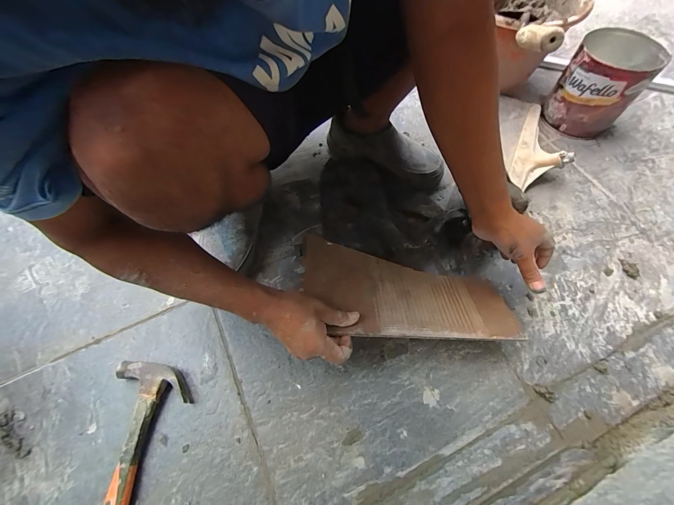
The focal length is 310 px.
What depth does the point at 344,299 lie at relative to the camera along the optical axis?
462mm

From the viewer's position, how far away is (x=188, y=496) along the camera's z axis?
0.432 m

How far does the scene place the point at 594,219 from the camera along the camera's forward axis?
61.1cm

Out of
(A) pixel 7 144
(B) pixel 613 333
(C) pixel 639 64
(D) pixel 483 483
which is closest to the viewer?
(A) pixel 7 144

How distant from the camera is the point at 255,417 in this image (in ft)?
1.546

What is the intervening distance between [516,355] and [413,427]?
20.5 cm

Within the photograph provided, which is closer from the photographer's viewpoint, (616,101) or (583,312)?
(583,312)

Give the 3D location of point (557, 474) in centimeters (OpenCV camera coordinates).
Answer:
(27.5, 27.7, 38.5)

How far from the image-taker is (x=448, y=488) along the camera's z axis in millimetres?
423

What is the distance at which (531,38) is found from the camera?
0.533 meters

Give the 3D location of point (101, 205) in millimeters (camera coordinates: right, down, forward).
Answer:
(-243, -48, 319)

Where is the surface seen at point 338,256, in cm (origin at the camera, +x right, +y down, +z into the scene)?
(0.3, 0.8, 54.2)

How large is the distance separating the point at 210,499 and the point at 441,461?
0.328m

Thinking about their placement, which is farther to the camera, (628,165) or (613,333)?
(628,165)

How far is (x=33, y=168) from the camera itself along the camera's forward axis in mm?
212

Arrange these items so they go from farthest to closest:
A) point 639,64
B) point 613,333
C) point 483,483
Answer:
point 639,64
point 613,333
point 483,483

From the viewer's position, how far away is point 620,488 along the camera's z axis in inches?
12.21

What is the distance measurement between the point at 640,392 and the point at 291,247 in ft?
1.996

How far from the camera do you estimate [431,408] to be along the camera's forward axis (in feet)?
1.538

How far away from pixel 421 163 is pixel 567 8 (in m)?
0.507

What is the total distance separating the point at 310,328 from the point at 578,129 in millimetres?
750

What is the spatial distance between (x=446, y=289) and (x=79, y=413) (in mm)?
614

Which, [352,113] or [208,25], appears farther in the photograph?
[352,113]
